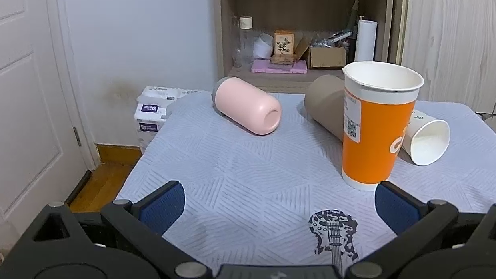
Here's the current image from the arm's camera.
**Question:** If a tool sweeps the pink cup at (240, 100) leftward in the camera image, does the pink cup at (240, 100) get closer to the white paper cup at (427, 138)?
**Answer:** no

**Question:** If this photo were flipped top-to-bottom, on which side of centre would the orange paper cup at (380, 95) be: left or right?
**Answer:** right

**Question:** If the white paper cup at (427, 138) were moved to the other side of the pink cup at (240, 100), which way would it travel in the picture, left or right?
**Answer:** left

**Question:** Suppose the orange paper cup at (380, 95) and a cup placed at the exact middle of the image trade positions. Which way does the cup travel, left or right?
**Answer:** right

